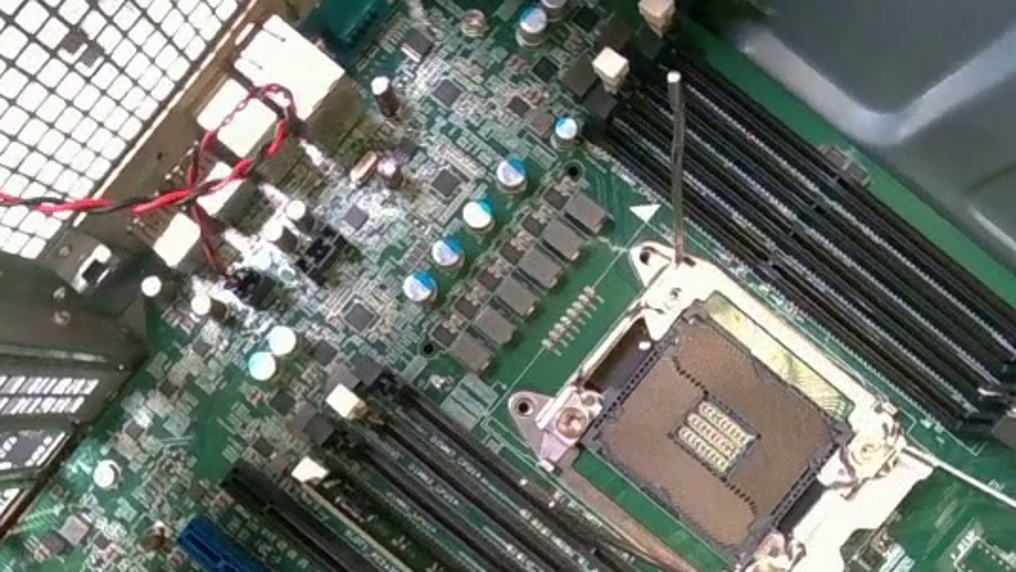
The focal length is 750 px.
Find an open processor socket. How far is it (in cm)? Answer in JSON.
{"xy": [716, 429], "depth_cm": 21.6}
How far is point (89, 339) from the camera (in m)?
0.20
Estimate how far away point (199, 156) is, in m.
0.20
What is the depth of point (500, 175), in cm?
20.9
